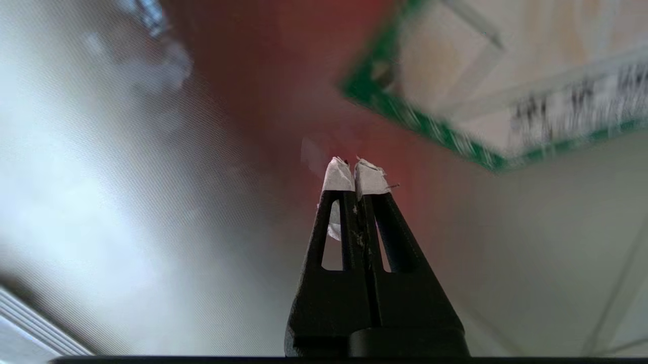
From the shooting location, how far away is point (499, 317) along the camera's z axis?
1.283 feet

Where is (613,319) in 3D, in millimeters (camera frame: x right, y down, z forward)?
(340, 159, 381)

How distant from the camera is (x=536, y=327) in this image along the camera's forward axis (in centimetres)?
40.2

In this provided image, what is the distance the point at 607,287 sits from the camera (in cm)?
36.3

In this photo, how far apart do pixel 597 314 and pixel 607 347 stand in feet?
0.20

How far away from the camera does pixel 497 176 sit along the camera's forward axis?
314 millimetres

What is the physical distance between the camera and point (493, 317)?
392 mm

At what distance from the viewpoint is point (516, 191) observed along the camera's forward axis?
1.010ft

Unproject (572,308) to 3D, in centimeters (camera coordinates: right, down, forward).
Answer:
(29.1, 14.7, 38.1)

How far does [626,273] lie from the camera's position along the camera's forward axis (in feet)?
1.17

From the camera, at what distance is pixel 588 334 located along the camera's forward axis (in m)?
0.40

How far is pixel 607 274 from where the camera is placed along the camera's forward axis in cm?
35.6

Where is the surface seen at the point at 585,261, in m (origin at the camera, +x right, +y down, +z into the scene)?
(0.281, 0.083, 0.349)

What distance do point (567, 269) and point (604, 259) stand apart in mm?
38
